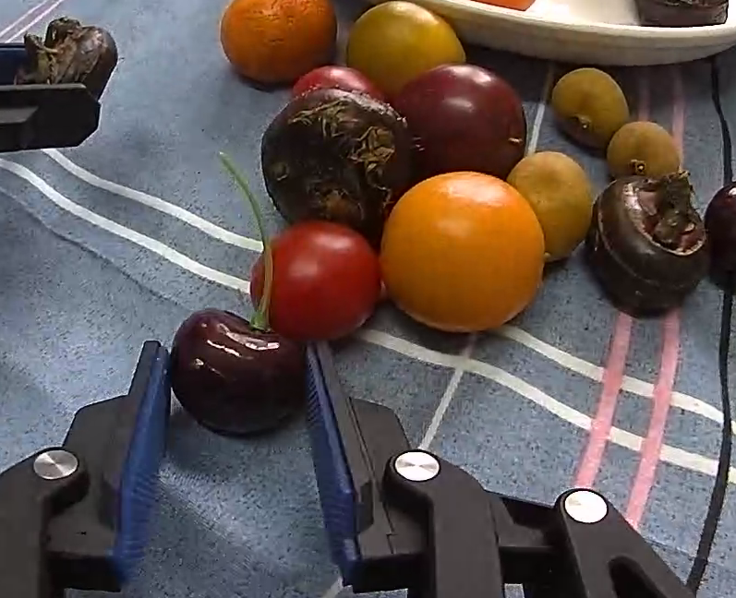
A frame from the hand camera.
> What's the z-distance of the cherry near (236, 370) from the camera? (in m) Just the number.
0.114
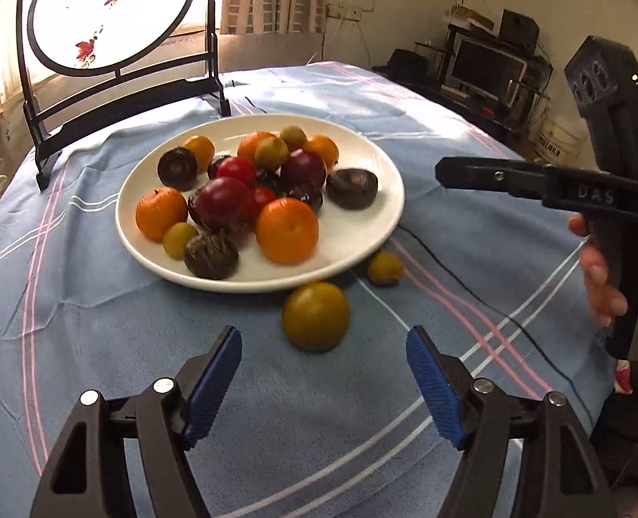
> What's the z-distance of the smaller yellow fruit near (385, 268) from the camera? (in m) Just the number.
0.187
